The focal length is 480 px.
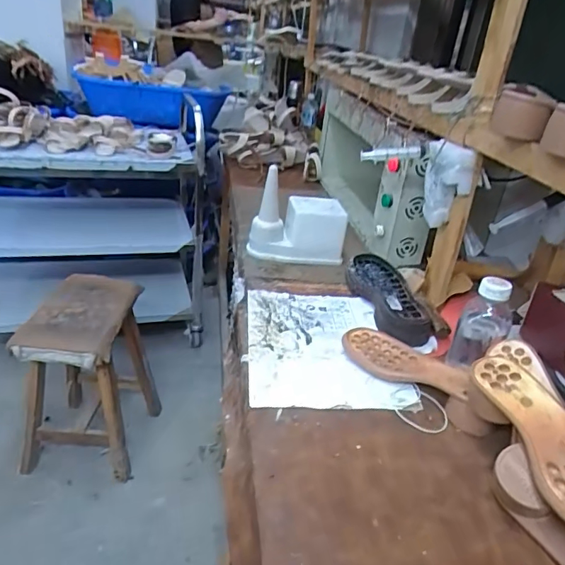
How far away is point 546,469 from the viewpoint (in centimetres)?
47.9

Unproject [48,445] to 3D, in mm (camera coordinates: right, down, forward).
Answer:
(-659, 460, 1343)

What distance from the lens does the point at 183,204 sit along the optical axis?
6.497ft

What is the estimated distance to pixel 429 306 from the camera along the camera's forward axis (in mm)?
825

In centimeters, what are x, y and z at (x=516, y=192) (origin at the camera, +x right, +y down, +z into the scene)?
(52.5, -20.3, 107.1)

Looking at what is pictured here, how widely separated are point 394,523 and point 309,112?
1714 millimetres

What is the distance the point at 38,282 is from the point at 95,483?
35.79 inches

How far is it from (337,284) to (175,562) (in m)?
0.778

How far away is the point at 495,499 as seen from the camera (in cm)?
52.7

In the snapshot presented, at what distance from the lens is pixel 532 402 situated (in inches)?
20.79

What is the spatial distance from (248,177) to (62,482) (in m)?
1.013

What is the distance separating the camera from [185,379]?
1675mm

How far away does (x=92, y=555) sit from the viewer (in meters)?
1.118

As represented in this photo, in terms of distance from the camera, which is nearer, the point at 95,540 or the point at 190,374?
the point at 95,540

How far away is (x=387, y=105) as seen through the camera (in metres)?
1.026

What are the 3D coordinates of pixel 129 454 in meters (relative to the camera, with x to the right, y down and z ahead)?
(-0.439, 0.493, 1.365)

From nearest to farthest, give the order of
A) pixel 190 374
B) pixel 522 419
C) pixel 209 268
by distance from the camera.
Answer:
pixel 522 419, pixel 190 374, pixel 209 268

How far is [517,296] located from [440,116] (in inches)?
15.27

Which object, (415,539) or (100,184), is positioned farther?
(100,184)

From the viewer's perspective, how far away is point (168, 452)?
4.607 feet

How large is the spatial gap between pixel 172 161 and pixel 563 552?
133.6cm

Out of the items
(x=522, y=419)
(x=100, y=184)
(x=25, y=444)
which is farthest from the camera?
(x=100, y=184)

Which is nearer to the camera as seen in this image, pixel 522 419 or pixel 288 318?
pixel 522 419
